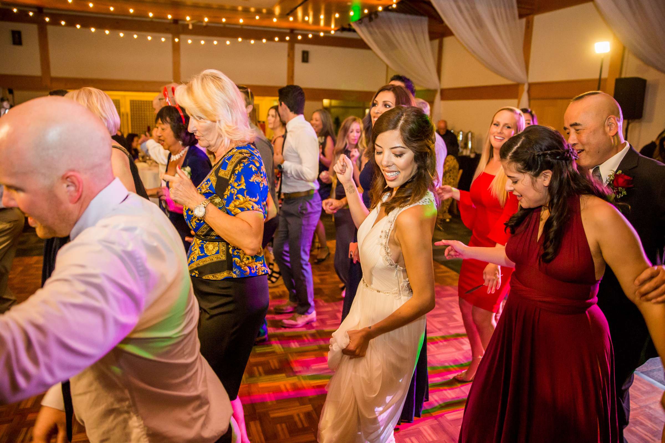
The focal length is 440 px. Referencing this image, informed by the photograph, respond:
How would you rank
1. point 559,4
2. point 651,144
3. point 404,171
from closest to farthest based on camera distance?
1. point 404,171
2. point 651,144
3. point 559,4

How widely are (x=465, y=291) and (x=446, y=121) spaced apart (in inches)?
307

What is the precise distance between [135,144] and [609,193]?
24.6 feet

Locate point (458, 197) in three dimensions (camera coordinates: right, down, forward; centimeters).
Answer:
(82, -16, 284)

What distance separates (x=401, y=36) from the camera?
27.5 feet

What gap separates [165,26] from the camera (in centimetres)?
922

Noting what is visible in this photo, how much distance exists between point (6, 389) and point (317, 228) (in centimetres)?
470

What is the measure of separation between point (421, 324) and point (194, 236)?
0.95m

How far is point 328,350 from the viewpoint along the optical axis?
10.7 feet

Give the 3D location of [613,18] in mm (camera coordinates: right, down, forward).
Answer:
(2811, -2040, 4387)

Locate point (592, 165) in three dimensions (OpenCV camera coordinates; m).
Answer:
(1.20, -0.26, 2.03)

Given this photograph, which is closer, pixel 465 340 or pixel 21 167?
pixel 21 167

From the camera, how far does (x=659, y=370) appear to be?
300 centimetres

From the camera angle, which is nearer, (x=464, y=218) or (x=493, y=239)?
(x=493, y=239)

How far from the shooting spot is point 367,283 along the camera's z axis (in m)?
1.75

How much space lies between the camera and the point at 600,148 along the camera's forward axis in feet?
6.47

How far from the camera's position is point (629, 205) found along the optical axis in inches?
70.9

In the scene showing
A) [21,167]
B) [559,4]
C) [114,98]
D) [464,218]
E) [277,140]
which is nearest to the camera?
[21,167]

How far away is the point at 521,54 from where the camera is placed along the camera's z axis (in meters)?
6.64

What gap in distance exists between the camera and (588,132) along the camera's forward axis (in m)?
1.96

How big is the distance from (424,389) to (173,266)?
1558 millimetres

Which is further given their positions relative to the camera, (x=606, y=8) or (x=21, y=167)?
(x=606, y=8)

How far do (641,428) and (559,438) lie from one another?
1.27 m
